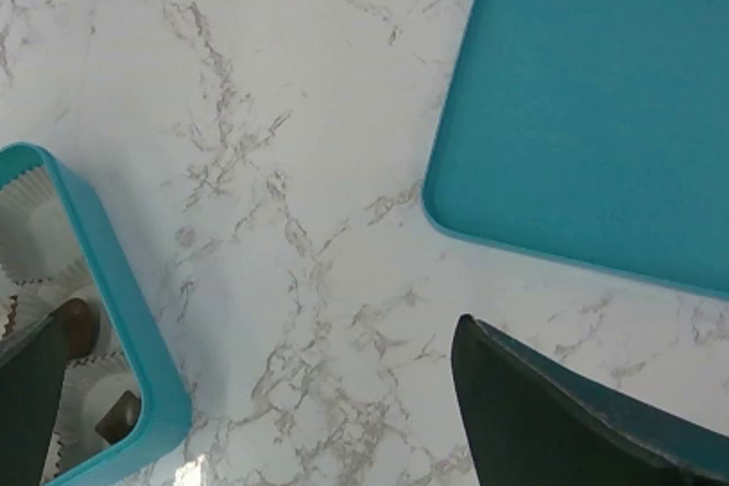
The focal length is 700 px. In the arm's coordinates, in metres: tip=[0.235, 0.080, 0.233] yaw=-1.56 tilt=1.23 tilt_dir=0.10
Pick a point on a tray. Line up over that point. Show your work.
Tray: pixel (638, 122)
Spot straight below the gripper: (372, 428)
Error right in the image ≈ 0.151 m
Error up in the image ≈ 0.150 m
Image right, in the arm's axes = (cos(yaw), sin(yaw)) = (cos(-1.56), sin(-1.56)) = (0.011, -1.000)
Image up, in the arm's axes = (-sin(yaw), cos(yaw)) = (1.000, 0.011)
Move = error right × image right + error up × image up = 0.151 × (0.011, -1.000) + 0.150 × (1.000, 0.011) = (0.152, -0.149) m
New position = tip + move = (0.235, 0.080) + (0.152, -0.149) = (0.387, -0.069) m
Distance to move = √(0.152² + (-0.149)²) = 0.213 m
Lined up to begin with (within 0.02 m)? 0.213 ≥ 0.02, so no
